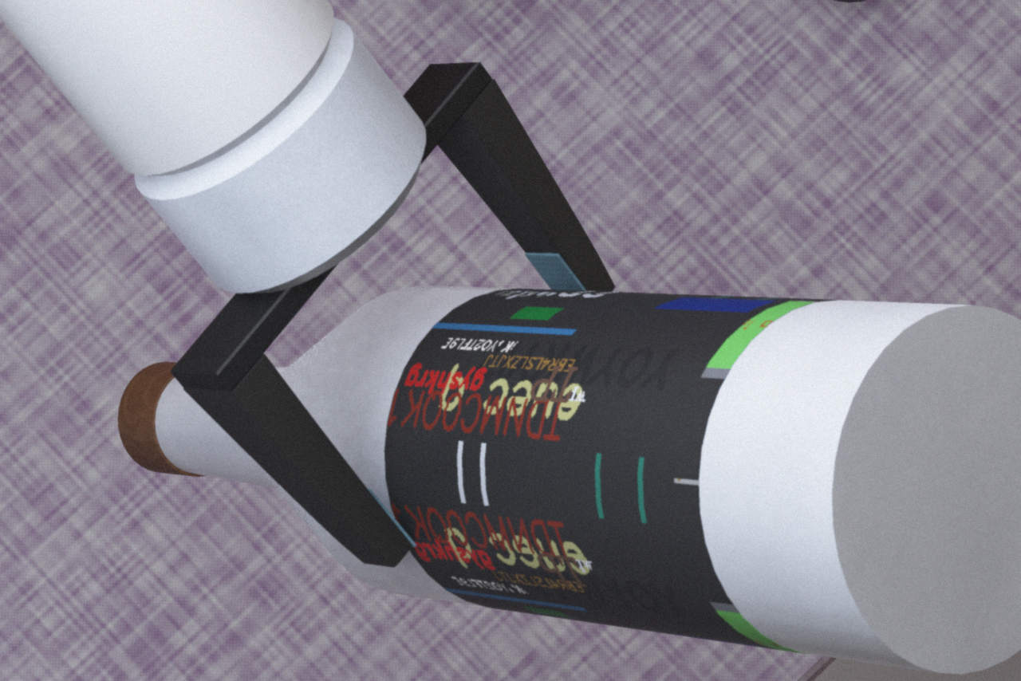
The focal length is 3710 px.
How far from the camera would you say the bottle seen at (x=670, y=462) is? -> 77.8 cm
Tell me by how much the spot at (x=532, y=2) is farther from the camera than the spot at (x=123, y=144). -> 40.1 cm
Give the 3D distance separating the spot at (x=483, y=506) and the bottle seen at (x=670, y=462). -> 6.6 cm
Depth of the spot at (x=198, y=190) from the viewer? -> 80.9 cm
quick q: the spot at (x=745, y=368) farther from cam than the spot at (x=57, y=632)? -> nope
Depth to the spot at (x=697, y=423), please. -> 77.4 cm
